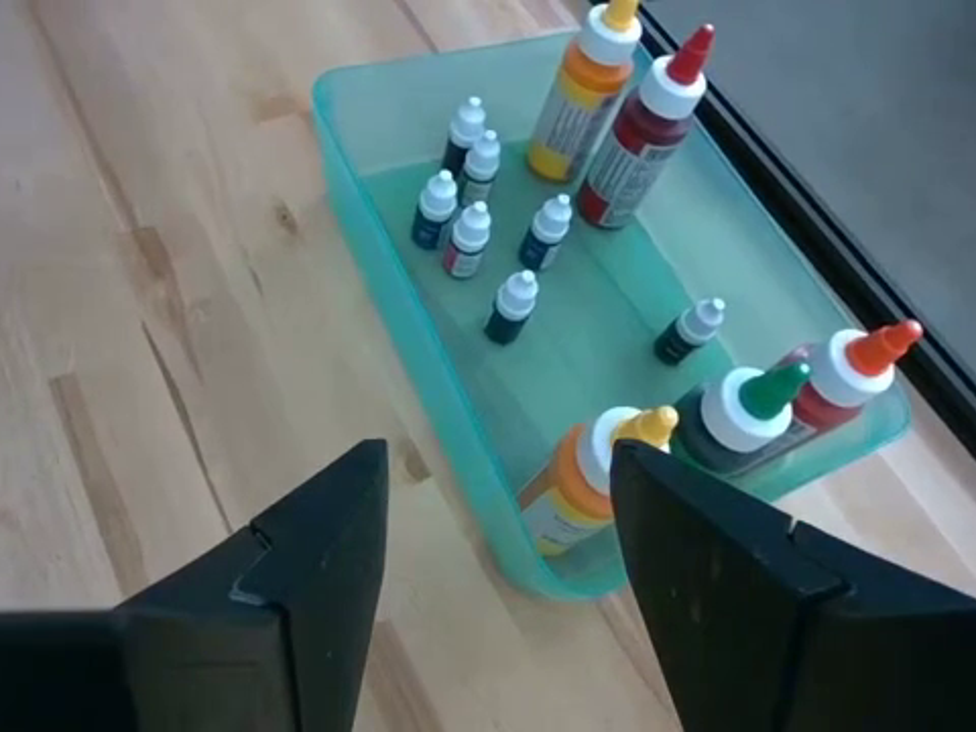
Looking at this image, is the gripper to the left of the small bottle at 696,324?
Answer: yep
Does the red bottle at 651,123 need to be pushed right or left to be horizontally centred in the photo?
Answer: left
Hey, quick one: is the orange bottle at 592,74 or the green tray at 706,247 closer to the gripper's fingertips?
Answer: the orange bottle
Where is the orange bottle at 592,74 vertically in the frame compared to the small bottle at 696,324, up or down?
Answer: up
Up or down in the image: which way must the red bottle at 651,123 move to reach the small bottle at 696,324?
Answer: down
